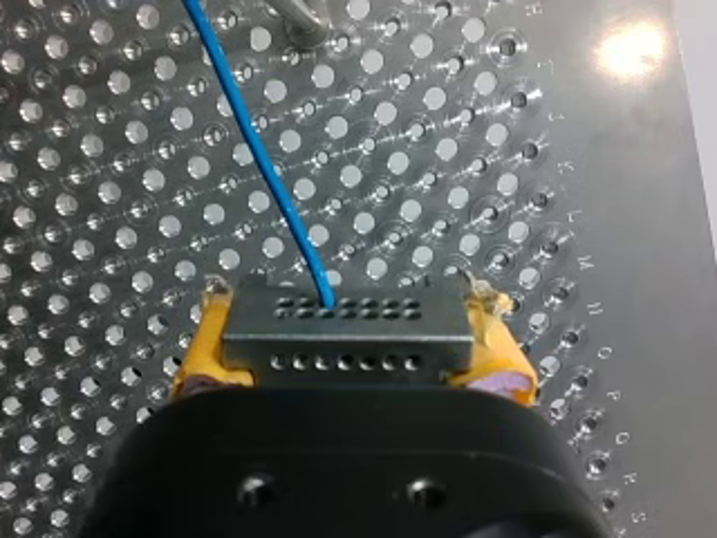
Along the camera's viewing axis, the surface at <216, 104> is 28 cm out.
The camera sees the surface at <131, 126> at a depth of 28 cm.
The z-distance from the camera to the surface at <547, 247> is 31 cm.
The depth of the surface at <160, 355> is 30 cm.
A straight line from the surface at <216, 104> to the surface at <570, 406> would be 21 cm long.
A straight line from the surface at <458, 191> to the surface at <160, 355> would be 15 cm long.
Between the surface at <131, 126> and the surface at <547, 247>, the distance is 19 cm.
From where the picture was taken, the surface at <561, 191> is about 30 cm away.
